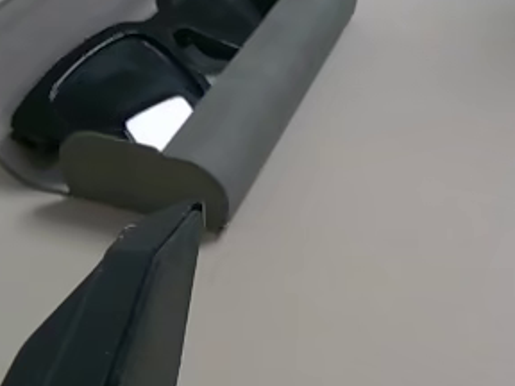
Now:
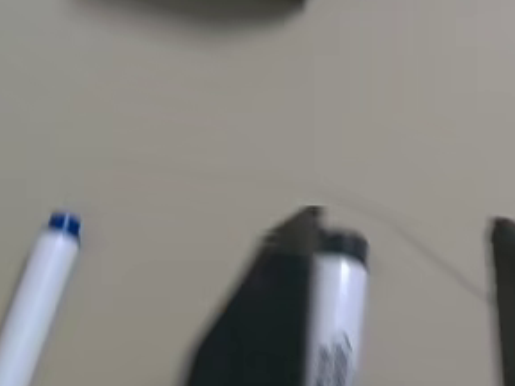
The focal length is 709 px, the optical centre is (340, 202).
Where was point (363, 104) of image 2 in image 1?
[258, 327]
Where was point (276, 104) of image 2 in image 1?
hidden
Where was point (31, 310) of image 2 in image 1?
out of view
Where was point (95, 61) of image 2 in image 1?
[14, 271]
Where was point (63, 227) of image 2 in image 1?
out of view
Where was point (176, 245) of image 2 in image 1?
out of view
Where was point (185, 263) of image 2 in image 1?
out of view
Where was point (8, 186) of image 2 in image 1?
out of view
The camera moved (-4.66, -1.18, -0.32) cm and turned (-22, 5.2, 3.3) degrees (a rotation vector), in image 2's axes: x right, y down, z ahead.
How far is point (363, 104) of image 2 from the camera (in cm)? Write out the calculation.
Same point in image 1: (258, 327)
Lens distortion: small
With the camera's turn undone = (258, 327) rotated by (22, -5.2, -3.3) degrees = (190, 58)
Parallax in x = 190 - 363 = -173 px
Pixels from centre = 190 - 340 = -150 px
Depth = (focal length × move right - pixels from centre × move ahead) / parallax = (709 × (-4.66) - (-150) × (-0.32)) / (-173) = (-3303.94 - 48) / (-173) = -3351.94 / (-173) = 19.4 cm
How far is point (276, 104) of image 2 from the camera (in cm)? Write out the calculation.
Same point in image 1: hidden, so can't triangulate
Estimated depth ≈ 19.0 cm
